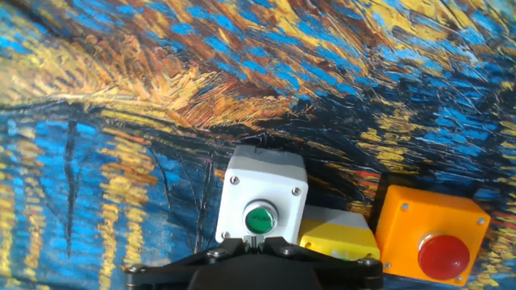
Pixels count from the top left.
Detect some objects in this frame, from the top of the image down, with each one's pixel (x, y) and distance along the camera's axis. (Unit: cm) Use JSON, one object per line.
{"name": "orange red button box", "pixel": [422, 234], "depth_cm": 30.9}
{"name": "yellow button box", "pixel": [345, 235], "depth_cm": 33.1}

